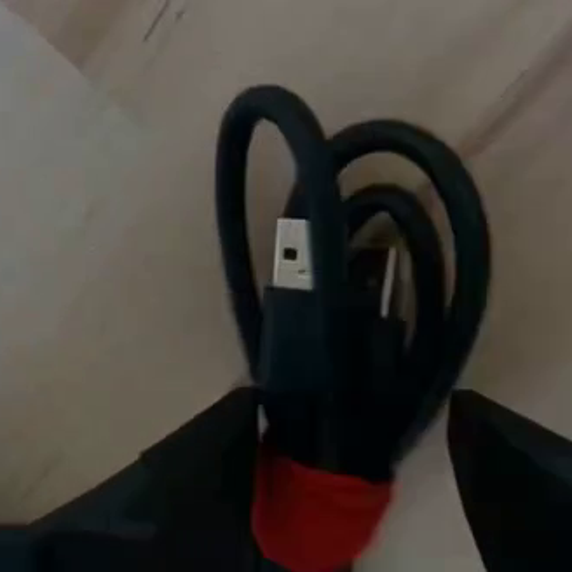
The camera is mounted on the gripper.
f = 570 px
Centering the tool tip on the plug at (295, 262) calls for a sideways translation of 0.012 m to the left.
